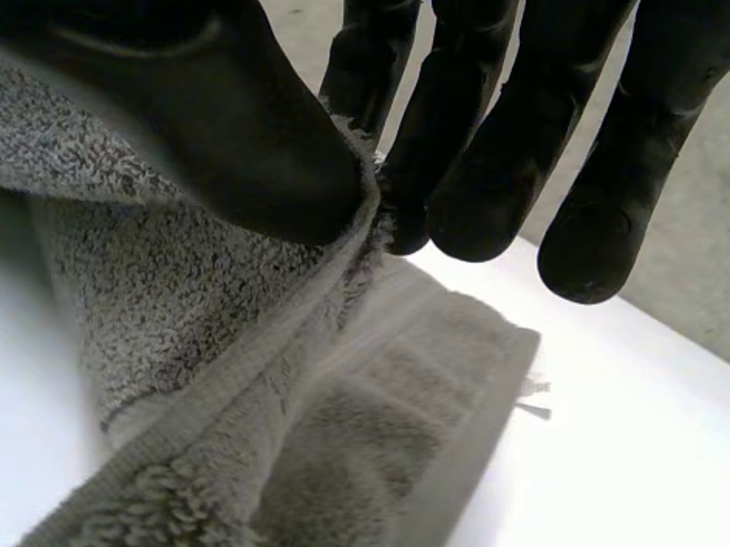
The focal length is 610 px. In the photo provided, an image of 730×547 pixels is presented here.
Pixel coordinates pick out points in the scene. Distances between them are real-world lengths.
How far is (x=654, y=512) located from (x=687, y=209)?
37.5cm

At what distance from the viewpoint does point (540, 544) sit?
28.9 cm

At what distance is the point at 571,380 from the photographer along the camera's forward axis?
0.44 m

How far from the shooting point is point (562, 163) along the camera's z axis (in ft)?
2.15

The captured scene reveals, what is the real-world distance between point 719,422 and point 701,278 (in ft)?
0.62

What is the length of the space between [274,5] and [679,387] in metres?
0.65

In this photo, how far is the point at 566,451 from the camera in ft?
1.18

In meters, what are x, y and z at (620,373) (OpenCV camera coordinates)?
(0.210, 0.082, 0.486)

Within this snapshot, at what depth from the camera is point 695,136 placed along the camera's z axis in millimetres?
597

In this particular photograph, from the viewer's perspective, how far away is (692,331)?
625mm

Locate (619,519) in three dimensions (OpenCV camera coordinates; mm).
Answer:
(141, 137, 324)

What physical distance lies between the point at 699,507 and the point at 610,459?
62mm

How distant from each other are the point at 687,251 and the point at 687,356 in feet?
0.37

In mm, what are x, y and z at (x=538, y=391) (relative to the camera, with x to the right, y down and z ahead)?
(118, 81, 407)

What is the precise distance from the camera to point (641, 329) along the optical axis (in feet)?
1.94

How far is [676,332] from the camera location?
24.84 inches

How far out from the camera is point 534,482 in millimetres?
326

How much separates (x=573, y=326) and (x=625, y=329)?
7.9 cm
